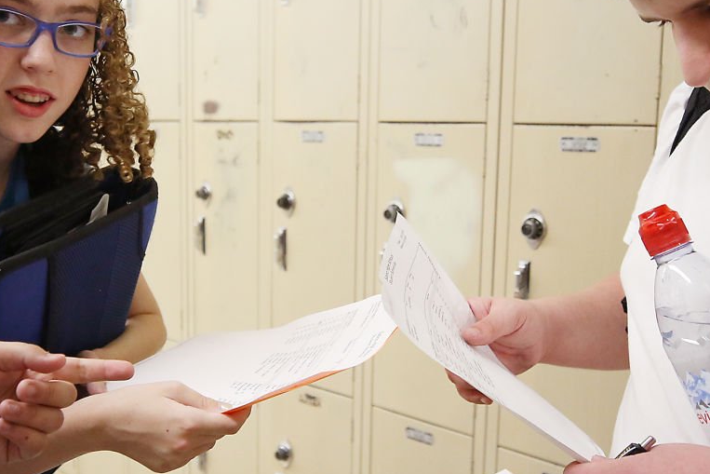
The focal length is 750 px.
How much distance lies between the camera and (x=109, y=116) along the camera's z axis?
4.45 ft

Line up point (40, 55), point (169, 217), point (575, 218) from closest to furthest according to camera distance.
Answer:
1. point (40, 55)
2. point (575, 218)
3. point (169, 217)

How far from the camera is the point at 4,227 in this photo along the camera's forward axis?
3.38 feet

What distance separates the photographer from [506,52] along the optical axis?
1897 mm

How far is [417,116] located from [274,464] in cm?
127

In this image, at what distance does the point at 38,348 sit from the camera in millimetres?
828

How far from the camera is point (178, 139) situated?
2.83 meters

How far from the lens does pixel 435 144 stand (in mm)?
2056

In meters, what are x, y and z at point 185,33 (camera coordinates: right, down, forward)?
(-0.61, -0.73, 2.75)

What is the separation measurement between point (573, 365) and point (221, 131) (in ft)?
5.89

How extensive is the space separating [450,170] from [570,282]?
1.48 feet

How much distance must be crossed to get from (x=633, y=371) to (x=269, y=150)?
5.50 feet

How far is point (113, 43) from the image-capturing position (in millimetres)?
1377

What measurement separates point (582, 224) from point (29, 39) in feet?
4.08

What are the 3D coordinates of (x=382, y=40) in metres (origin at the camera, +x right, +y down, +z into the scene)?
(0.08, -0.56, 2.15)

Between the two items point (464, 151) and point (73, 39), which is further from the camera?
point (464, 151)

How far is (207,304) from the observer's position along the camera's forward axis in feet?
9.03

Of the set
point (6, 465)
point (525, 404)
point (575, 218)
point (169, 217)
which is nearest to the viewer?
point (525, 404)

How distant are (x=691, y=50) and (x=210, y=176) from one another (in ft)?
6.69

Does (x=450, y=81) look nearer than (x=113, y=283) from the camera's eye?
No

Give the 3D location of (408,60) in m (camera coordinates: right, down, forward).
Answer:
(0.15, -0.49, 2.09)

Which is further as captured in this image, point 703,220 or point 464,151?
point 464,151

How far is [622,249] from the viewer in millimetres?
1736
